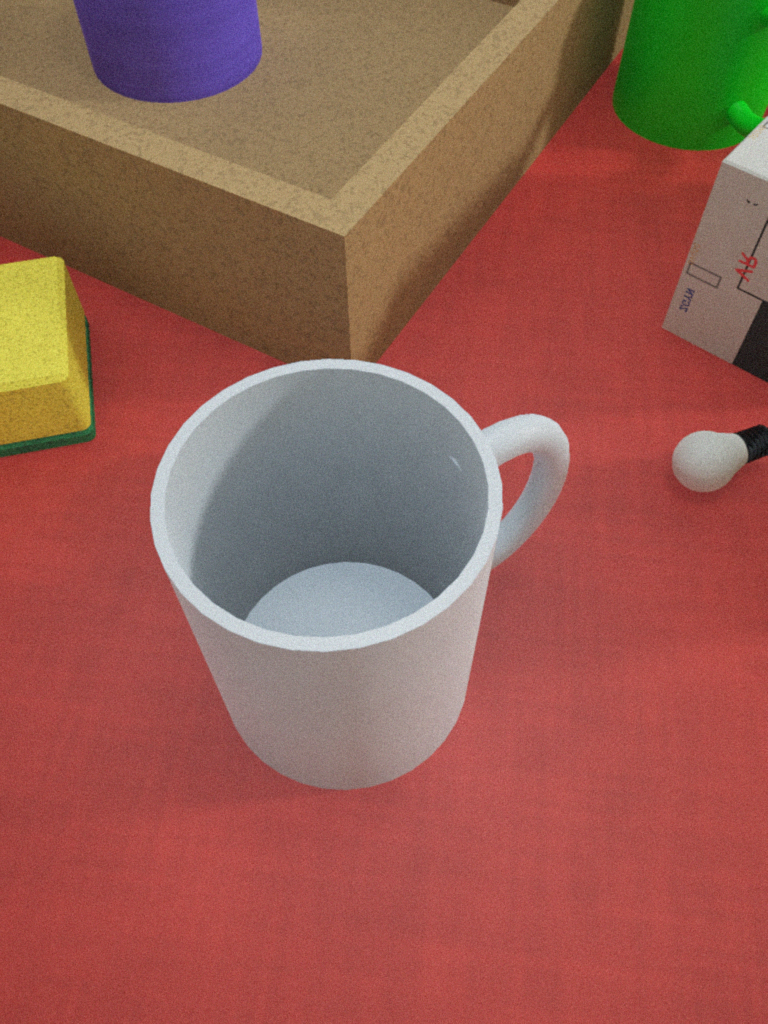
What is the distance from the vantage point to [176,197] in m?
0.30

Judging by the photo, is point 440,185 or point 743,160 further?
point 440,185

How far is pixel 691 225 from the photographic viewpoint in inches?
15.30

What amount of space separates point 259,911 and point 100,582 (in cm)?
11.9

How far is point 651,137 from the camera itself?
42.1 centimetres

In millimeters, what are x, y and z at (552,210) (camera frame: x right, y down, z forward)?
(77, -138, 395)

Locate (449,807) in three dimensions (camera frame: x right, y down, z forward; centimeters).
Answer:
(1.9, 8.6, 25.0)

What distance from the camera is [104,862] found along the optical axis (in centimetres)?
24.2

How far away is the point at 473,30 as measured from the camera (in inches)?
18.64

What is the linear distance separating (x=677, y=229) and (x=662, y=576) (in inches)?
7.13

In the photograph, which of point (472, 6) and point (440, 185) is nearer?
point (440, 185)

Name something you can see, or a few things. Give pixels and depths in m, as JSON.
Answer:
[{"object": "mug", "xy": [341, 552], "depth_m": 0.285}]

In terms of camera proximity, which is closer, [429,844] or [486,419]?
[429,844]

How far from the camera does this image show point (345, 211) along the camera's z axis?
280mm

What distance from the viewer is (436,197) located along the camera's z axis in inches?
12.85

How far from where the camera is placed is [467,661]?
0.737ft

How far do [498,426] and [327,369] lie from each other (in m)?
0.04

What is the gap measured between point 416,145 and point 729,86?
0.18 metres
